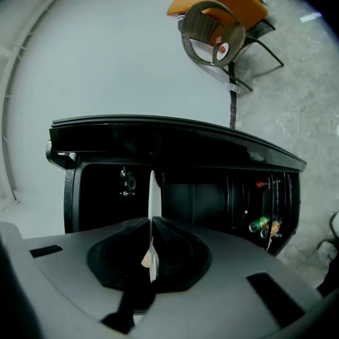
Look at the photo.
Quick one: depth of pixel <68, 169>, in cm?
11.6 centimetres

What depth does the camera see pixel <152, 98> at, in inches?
23.4 inches

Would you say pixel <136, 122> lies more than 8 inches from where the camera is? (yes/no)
no

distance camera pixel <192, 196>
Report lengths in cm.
47.4 centimetres

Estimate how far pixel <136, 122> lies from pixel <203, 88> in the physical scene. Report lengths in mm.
883 millimetres

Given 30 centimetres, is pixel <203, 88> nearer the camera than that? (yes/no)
no

